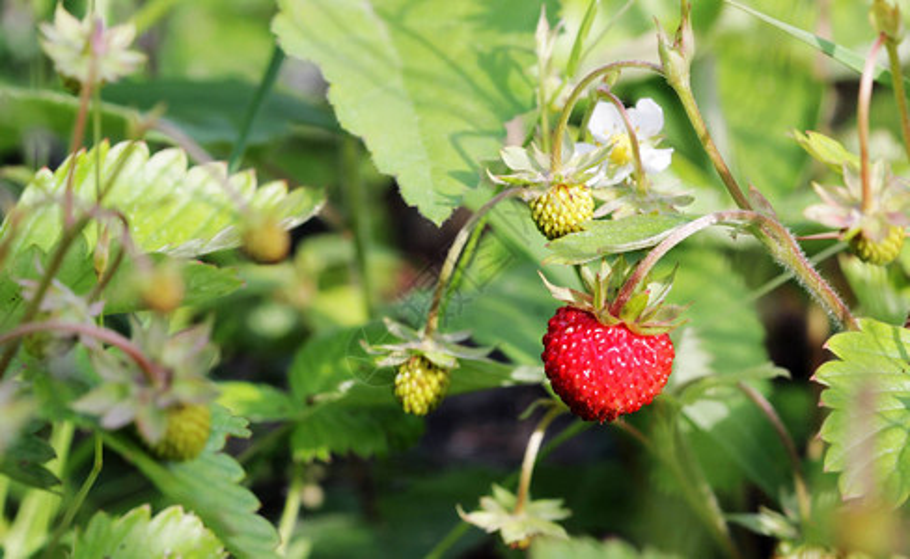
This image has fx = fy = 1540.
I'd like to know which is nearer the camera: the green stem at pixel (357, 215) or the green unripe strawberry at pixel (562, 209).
green unripe strawberry
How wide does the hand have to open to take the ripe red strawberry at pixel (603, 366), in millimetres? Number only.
13
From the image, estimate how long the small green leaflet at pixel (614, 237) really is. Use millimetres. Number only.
15
